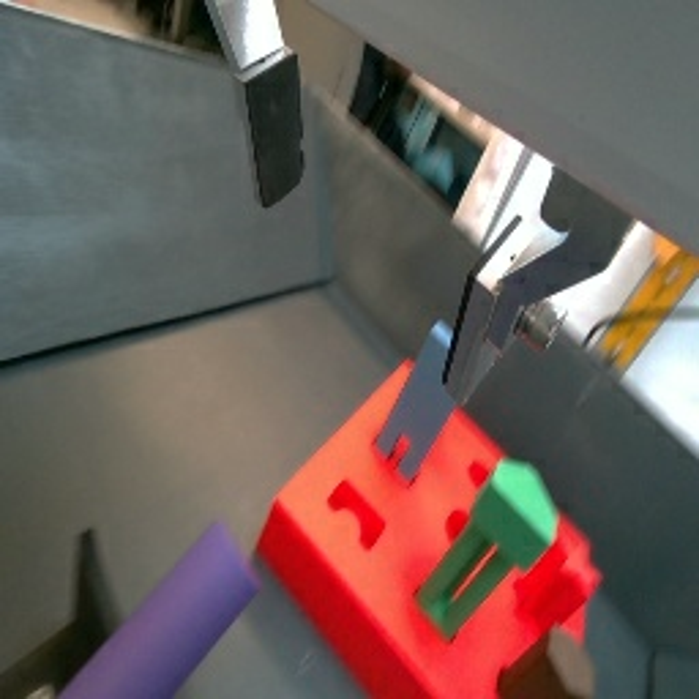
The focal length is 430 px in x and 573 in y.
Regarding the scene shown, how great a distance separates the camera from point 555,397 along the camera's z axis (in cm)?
48.2

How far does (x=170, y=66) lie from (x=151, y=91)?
36 mm

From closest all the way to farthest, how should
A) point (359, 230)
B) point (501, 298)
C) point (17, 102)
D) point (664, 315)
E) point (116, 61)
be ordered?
point (501, 298) → point (17, 102) → point (116, 61) → point (664, 315) → point (359, 230)

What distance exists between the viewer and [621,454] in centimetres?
45.1

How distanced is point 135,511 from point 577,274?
0.30 metres

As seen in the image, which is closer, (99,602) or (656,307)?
(99,602)

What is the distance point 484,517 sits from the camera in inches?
9.72

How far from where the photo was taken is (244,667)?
272mm

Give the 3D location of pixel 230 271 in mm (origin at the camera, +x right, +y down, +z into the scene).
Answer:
(-125, -66, 481)

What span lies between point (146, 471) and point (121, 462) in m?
0.02

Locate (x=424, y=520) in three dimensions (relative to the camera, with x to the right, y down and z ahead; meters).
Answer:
(0.067, 0.104, 0.346)

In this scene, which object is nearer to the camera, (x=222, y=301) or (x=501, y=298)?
(x=501, y=298)

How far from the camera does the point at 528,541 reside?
0.23 m

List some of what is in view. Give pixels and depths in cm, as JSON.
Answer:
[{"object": "purple peg", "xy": [165, 626], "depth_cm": 17.4}]

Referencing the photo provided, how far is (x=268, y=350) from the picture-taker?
1.541ft

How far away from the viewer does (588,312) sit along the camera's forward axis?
1.697 ft

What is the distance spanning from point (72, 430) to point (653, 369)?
0.59 m

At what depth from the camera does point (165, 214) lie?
0.42m
